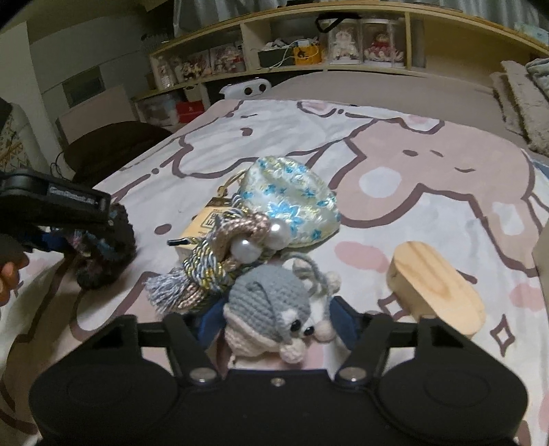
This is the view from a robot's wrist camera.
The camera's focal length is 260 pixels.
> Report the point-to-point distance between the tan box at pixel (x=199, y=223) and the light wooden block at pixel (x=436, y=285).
199 millimeters
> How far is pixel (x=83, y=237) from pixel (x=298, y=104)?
467 millimeters
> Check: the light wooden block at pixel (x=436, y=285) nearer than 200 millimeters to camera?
yep
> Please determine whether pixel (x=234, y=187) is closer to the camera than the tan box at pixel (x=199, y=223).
nope
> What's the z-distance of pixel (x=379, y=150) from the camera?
327 millimeters
